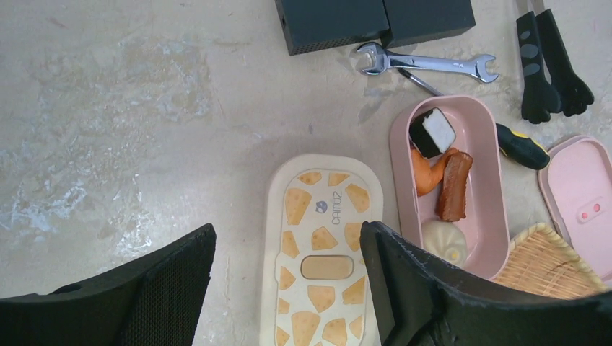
How long is the brown sausage located at 451,201, as best you can tell in inches? A rough figure will do. Number only.
3
What's the as-the-crow-flies distance from the cream cheese-print container located at 325,191 to the brown sausage located at 451,201 in inches? A rough figure will do. Number only.
6
How far from the camera would you say the brown sausage located at 451,201 is in inches? A rough figure will do. Number only.
12
